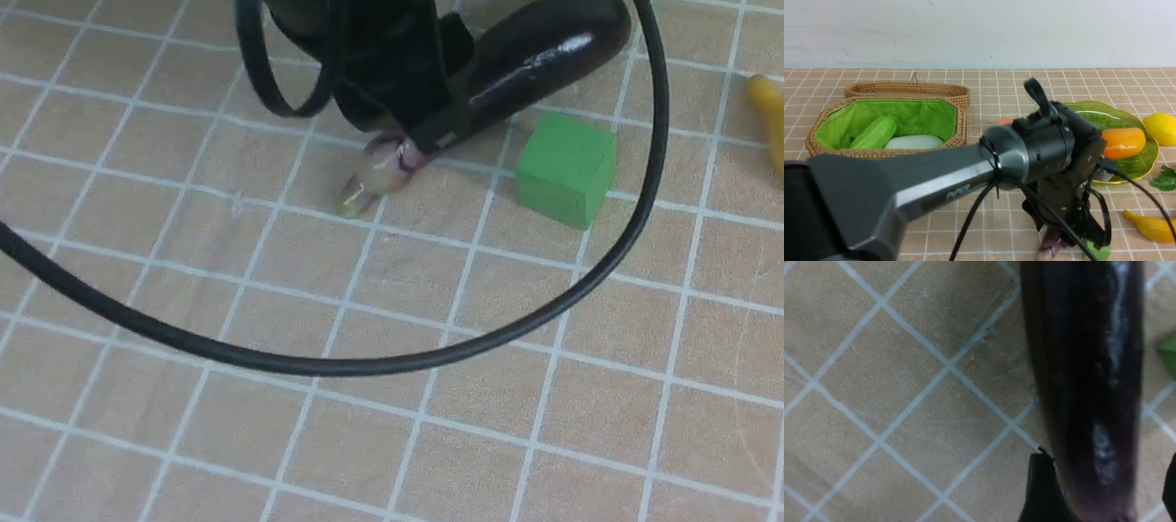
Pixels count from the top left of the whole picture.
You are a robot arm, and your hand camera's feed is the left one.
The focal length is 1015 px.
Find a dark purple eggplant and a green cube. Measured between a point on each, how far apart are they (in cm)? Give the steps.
Dark purple eggplant: pixel (543, 47), depth ≈ 47.3 cm
Green cube: pixel (568, 168), depth ≈ 43.6 cm
Gap in the image plane ≈ 5.6 cm
Depth gap = 47.3 - 43.6 = 3.7 cm
Straight-line distance = √(gap in the image plane² + depth gap²) = √(5.6² + 3.7²) = 6.7 cm
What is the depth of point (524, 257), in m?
0.457
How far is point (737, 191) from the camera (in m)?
0.464
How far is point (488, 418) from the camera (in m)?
0.421
